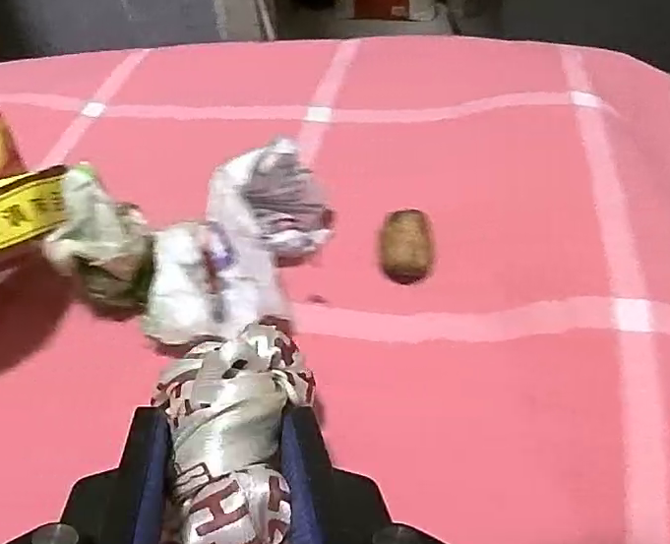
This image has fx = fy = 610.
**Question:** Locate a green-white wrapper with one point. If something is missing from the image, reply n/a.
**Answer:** x=103, y=242

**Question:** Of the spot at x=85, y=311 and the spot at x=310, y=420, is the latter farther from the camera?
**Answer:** no

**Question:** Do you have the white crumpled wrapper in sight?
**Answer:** yes

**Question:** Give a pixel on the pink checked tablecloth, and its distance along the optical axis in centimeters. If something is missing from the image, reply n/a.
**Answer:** x=565, y=418, 12.3 centimetres

